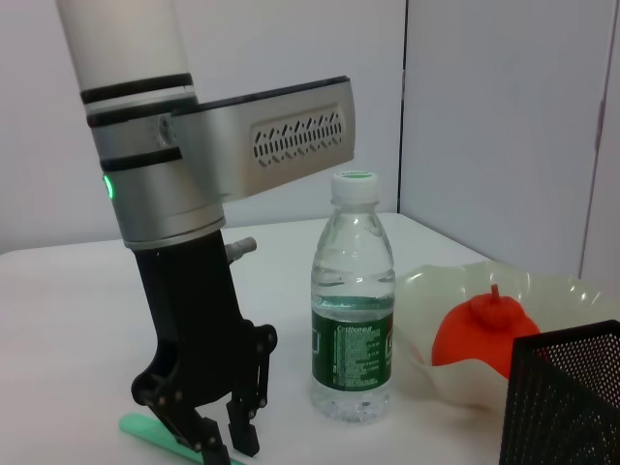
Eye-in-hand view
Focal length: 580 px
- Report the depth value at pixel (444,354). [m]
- approx. 0.455 m
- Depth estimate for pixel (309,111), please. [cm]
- approx. 28.9 cm
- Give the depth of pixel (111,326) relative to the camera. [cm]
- approx. 57.3 cm
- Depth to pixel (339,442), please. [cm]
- approx. 40.4 cm
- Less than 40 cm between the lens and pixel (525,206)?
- no
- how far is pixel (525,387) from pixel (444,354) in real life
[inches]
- approx. 5.9 in
